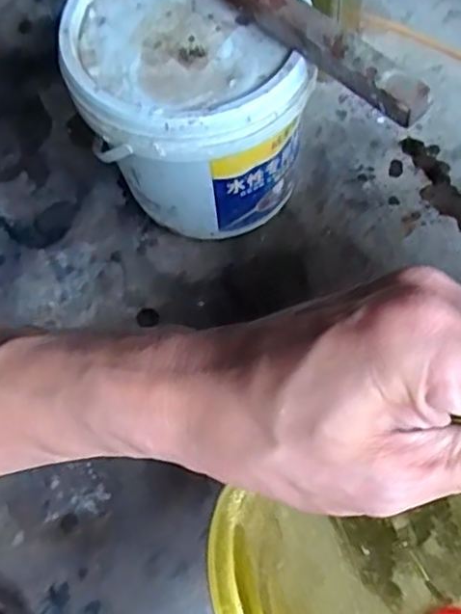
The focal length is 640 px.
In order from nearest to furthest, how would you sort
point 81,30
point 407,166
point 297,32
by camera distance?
point 297,32, point 81,30, point 407,166

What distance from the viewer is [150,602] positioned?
0.519m

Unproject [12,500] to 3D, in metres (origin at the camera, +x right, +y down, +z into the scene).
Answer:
(-0.189, 0.170, 0.569)

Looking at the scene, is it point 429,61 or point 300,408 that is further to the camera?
point 429,61

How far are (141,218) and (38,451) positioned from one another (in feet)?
1.523

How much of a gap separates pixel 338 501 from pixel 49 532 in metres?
0.443

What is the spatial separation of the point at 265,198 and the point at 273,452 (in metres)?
0.459

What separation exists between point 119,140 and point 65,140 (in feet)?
0.744

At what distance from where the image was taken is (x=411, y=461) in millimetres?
168

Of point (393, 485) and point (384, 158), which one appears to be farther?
point (384, 158)

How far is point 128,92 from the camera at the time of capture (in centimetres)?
50.9

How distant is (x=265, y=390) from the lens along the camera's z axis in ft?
0.568

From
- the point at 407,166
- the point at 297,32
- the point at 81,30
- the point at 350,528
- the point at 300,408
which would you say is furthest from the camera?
the point at 407,166

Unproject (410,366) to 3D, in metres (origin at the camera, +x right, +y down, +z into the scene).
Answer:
(0.045, 0.015, 0.157)

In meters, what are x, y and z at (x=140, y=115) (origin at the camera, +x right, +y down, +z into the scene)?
(-0.065, -0.140, 0.485)

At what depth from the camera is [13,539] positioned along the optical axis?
1.814 feet

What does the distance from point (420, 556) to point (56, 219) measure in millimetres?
545

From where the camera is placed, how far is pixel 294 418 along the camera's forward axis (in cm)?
16.8

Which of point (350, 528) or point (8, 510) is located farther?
point (8, 510)

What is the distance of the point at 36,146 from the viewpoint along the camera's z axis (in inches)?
27.96

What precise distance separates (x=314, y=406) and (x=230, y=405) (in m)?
0.027

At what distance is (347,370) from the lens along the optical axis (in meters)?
0.162

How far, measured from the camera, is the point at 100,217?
0.672m
